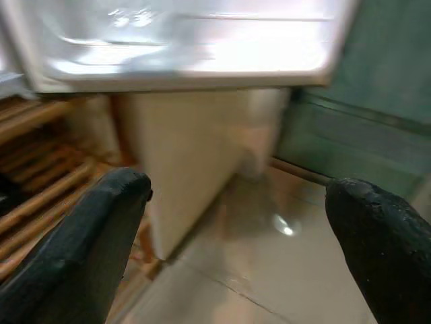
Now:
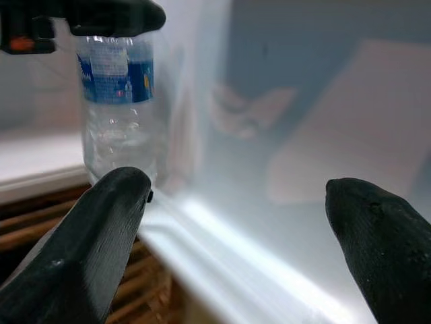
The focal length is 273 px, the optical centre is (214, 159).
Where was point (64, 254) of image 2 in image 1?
on the gripper
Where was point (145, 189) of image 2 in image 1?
on the gripper
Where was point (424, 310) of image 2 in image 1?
on the gripper
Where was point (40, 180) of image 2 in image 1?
out of view
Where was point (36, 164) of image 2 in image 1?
out of view
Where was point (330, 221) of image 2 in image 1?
on the gripper
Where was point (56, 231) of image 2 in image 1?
on the gripper
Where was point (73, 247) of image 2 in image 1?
on the gripper
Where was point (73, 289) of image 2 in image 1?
on the gripper
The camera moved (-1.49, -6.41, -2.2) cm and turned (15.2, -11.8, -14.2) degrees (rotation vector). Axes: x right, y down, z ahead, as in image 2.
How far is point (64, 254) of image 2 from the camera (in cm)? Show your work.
Same point in image 1: it moves with the camera, so can't triangulate
Depth by eye ≈ 5.6 cm
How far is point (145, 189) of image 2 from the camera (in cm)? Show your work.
Same point in image 1: it moves with the camera, so can't triangulate
Depth by eye ≈ 9.7 cm
